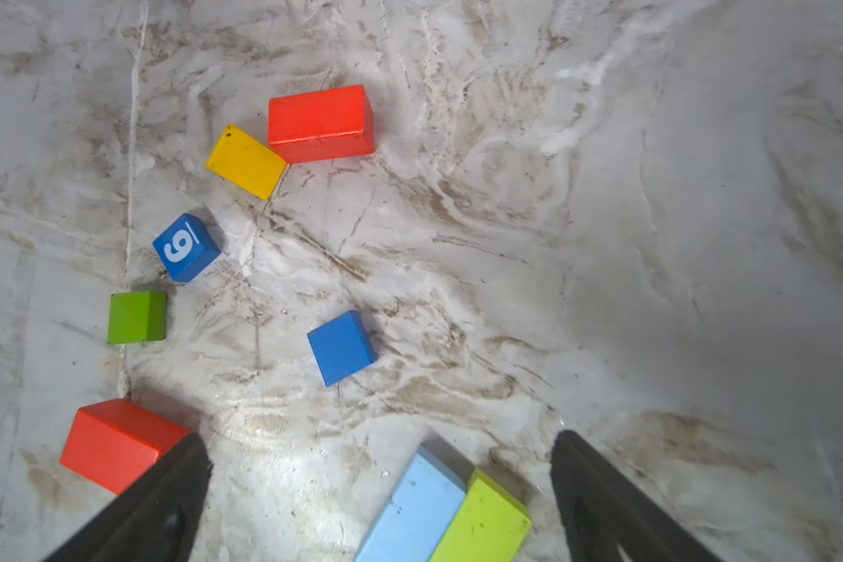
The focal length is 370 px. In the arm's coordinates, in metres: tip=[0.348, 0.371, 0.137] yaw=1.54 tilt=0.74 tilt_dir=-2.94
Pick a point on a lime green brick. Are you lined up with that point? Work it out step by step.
Lime green brick: pixel (488, 529)
Spot straight below the gripper: (420, 391)
Gap right in the picture ≈ 0.032 m
Gap up in the picture ≈ -0.057 m
Picture right, in the arm's axes = (cos(yaw), sin(yaw)) = (cos(1.54), sin(1.54)) = (0.031, 1.000)
Picture up, in the arm's axes = (-sin(yaw), cos(yaw)) = (-1.000, 0.031)
Move = gap right × picture right + gap up × picture up = 0.032 × (0.031, 1.000) + (-0.057) × (-1.000, 0.031) = (0.058, 0.030) m
Goal = tip + move = (0.348, 0.371) + (0.058, 0.030) = (0.406, 0.401) m
Length of the move = √(0.058² + 0.030²) = 0.065 m
Lined up (within 0.02 m)? 0.065 ≥ 0.02, so no
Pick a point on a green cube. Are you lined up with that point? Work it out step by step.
Green cube: pixel (136, 310)
Spot straight below the gripper: (420, 391)
Gap right in the picture ≈ -0.175 m
Gap up in the picture ≈ 0.045 m
Picture right, in the arm's axes = (cos(yaw), sin(yaw)) = (cos(1.54), sin(1.54)) = (0.031, 1.000)
Picture up, in the arm's axes = (-sin(yaw), cos(yaw)) = (-1.000, 0.031)
Move = gap right × picture right + gap up × picture up = -0.175 × (0.031, 1.000) + 0.045 × (-1.000, 0.031) = (-0.050, -0.174) m
Goal = tip + move = (0.348, 0.371) + (-0.050, -0.174) = (0.298, 0.197) m
Length of the move = √((-0.050)² + (-0.174)²) = 0.181 m
Lined up (within 0.02 m)? 0.181 ≥ 0.02, so no
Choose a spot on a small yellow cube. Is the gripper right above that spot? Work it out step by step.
Small yellow cube: pixel (242, 160)
Spot straight below the gripper: (420, 391)
Gap right in the picture ≈ -0.106 m
Gap up in the picture ≈ 0.130 m
Picture right, in the arm's axes = (cos(yaw), sin(yaw)) = (cos(1.54), sin(1.54)) = (0.031, 1.000)
Picture up, in the arm's axes = (-sin(yaw), cos(yaw)) = (-1.000, 0.031)
Move = gap right × picture right + gap up × picture up = -0.106 × (0.031, 1.000) + 0.130 × (-1.000, 0.031) = (-0.133, -0.102) m
Goal = tip + move = (0.348, 0.371) + (-0.133, -0.102) = (0.215, 0.269) m
Length of the move = √((-0.133)² + (-0.102)²) = 0.168 m
Lined up (within 0.02 m)? 0.168 ≥ 0.02, so no
